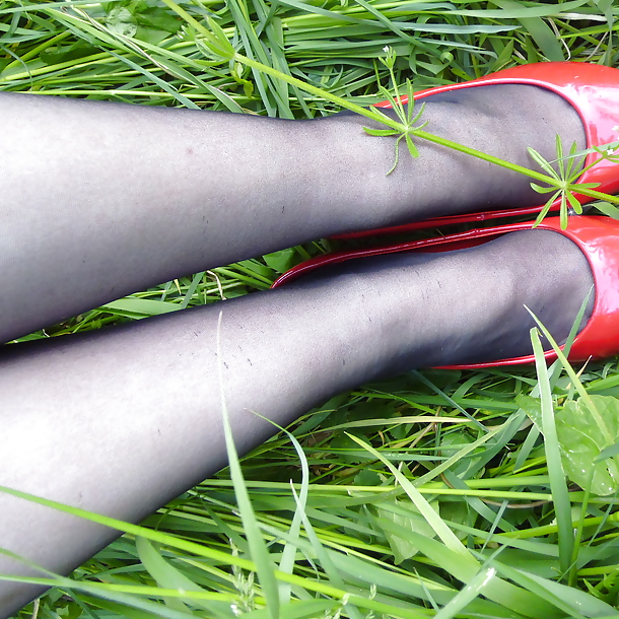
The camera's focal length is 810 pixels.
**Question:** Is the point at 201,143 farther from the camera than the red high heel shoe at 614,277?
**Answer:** No

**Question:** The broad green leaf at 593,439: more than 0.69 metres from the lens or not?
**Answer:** No

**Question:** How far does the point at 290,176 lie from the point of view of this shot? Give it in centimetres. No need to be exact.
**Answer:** ~41 centimetres

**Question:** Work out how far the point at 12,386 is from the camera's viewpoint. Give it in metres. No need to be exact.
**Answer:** ~0.35 metres

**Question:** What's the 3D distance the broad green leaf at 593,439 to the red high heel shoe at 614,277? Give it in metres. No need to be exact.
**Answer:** ~0.13 metres

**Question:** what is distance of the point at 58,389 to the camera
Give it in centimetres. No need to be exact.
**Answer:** ~36 centimetres

